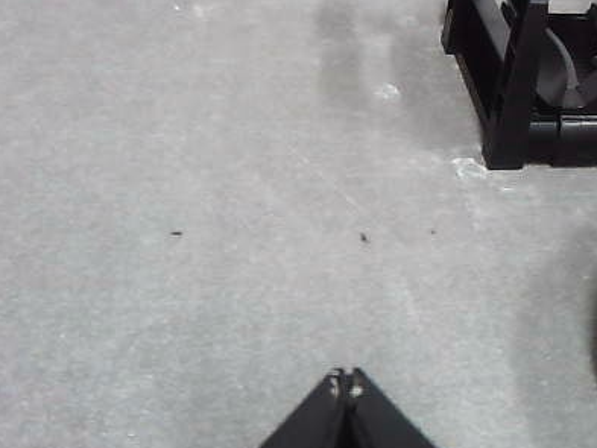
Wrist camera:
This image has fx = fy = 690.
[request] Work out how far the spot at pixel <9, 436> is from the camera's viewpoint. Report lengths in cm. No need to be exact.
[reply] 21
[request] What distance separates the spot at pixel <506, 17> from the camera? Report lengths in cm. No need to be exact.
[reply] 34
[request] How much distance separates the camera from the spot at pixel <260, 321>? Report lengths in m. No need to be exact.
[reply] 0.24
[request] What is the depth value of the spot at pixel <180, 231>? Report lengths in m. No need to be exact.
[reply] 0.28
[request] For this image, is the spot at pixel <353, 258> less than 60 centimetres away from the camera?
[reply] Yes.
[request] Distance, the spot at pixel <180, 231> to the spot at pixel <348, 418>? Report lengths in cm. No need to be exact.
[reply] 18
